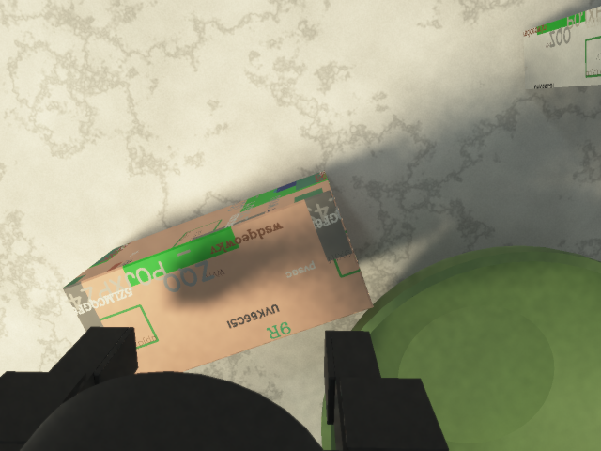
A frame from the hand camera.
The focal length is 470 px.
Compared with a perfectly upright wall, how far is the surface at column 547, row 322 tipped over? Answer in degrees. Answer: 65
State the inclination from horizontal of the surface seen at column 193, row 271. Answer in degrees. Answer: 0
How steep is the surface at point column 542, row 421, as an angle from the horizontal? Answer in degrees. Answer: 25
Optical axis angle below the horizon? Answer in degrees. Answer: 75
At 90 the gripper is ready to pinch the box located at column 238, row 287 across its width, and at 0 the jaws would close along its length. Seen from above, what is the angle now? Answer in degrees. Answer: 21
